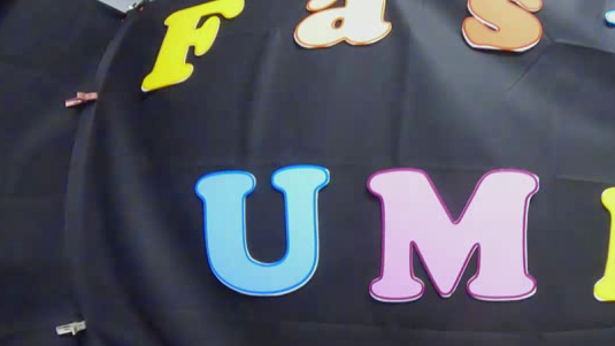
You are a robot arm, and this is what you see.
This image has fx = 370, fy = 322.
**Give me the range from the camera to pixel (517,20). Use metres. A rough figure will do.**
0.78 m

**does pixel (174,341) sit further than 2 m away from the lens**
Nope

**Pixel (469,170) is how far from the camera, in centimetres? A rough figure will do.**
75 cm

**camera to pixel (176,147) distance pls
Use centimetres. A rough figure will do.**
104 cm

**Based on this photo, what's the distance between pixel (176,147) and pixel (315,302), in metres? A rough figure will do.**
0.63 m

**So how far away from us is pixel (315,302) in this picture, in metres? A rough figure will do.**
0.83 m

